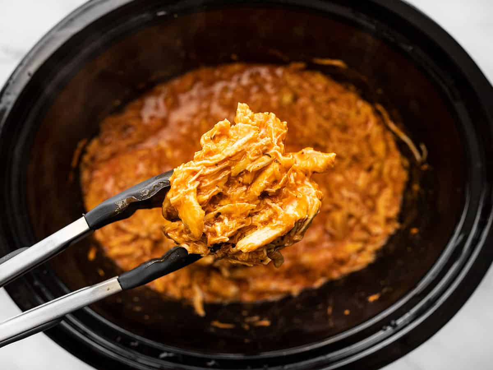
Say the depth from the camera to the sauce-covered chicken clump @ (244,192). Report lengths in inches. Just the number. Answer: 14.0
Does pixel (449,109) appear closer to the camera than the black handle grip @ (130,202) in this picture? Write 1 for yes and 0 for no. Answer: 0
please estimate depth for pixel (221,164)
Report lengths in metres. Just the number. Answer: 0.349
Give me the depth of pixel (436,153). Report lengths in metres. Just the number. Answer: 0.466
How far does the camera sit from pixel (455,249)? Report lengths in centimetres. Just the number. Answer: 43.6
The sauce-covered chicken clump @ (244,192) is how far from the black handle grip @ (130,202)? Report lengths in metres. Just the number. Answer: 0.060
